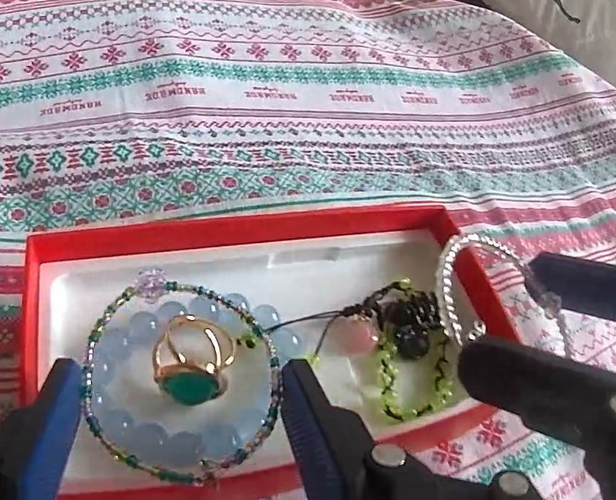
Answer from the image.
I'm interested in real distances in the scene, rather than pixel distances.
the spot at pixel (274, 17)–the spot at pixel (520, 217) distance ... 25.9 cm
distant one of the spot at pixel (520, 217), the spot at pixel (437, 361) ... the spot at pixel (520, 217)
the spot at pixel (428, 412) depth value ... 15.2 cm
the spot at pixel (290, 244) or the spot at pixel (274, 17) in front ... the spot at pixel (290, 244)
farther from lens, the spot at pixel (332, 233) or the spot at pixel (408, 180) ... the spot at pixel (408, 180)
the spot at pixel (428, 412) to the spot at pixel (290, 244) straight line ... 8.4 cm
